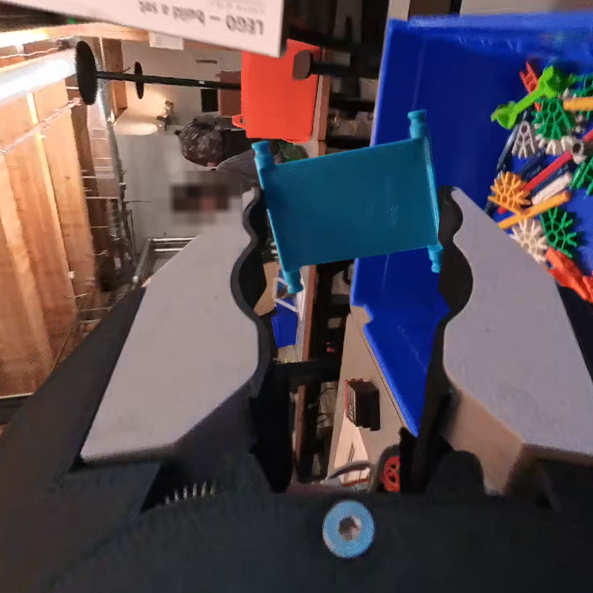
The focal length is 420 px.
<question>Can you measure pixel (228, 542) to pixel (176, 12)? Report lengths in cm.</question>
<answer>The segment joining pixel (228, 542) and pixel (176, 12) has a length of 27.3 centimeters.</answer>
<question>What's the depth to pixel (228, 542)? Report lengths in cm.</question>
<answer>The distance between the lens and pixel (228, 542) is 5.4 centimeters.</answer>
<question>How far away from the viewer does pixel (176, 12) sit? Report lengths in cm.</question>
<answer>From the viewpoint of this photo, pixel (176, 12) is 23.6 centimeters away.</answer>
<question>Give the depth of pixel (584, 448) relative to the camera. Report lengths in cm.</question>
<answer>From the viewpoint of this photo, pixel (584, 448) is 6.0 centimeters away.</answer>
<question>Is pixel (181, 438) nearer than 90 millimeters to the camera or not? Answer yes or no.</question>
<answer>yes</answer>
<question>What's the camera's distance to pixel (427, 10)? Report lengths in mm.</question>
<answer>The distance between the lens and pixel (427, 10) is 371 millimeters.</answer>
